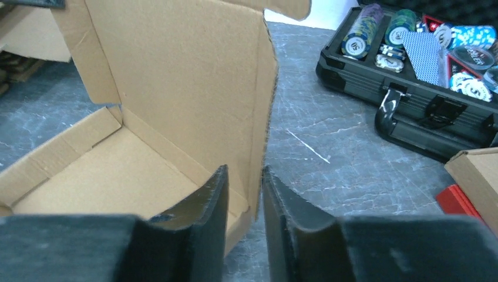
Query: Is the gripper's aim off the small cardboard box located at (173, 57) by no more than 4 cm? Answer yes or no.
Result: No
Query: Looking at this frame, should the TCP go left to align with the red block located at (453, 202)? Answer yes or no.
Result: No
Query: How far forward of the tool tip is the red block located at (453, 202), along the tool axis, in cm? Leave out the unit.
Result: 3.0
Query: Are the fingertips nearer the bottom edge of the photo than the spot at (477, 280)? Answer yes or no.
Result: No
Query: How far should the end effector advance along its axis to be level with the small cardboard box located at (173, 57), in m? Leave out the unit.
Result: 0.064
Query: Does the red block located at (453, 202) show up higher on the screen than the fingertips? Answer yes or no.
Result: No
